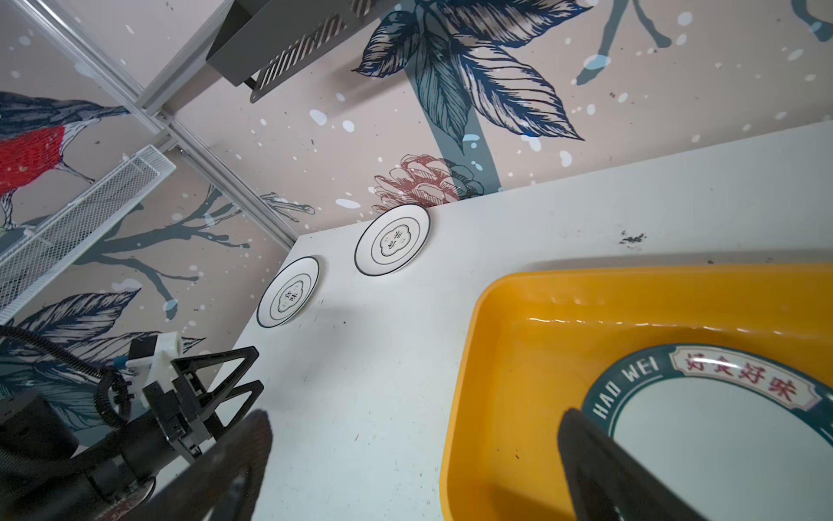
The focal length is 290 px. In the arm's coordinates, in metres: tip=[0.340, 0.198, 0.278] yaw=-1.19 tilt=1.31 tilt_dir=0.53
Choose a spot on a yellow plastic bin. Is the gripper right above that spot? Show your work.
Yellow plastic bin: pixel (496, 361)
Spot straight below the gripper: below the picture
Offset right in the picture ≈ -0.023 m
Offset up in the picture ≈ 0.139 m
Picture right, in the arm's axes = (cos(yaw), sin(yaw)) = (cos(-1.19), sin(-1.19)) = (0.372, -0.928)
Picture up, in the arm's axes = (-sin(yaw), cos(yaw)) = (0.928, 0.372)
Move = offset right × picture right + offset up × picture up = -0.023 × (0.372, -0.928) + 0.139 × (0.928, 0.372) = (0.120, 0.073) m
Target = tip + move = (0.340, 0.198) + (0.120, 0.073) = (0.460, 0.271) m
Length of the move = √(0.120² + 0.073²) = 0.140 m
Lined up (within 0.02 m)? 0.140 ≥ 0.02, so no
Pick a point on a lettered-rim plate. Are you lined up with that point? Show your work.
Lettered-rim plate: pixel (730, 419)
Spot straight below the gripper: below the picture
Offset right in the picture ≈ 0.141 m
Offset up in the picture ≈ 0.044 m
Picture right, in the arm's axes = (cos(yaw), sin(yaw)) = (cos(-1.19), sin(-1.19)) = (0.372, -0.928)
Picture up, in the arm's axes = (-sin(yaw), cos(yaw)) = (0.928, 0.372)
Move = offset right × picture right + offset up × picture up = 0.141 × (0.372, -0.928) + 0.044 × (0.928, 0.372) = (0.093, -0.114) m
Target = tip + move = (0.340, 0.198) + (0.093, -0.114) = (0.433, 0.084) m
Length of the move = √(0.093² + (-0.114)²) = 0.147 m
Lined up (within 0.02 m)? 0.147 ≥ 0.02, so no
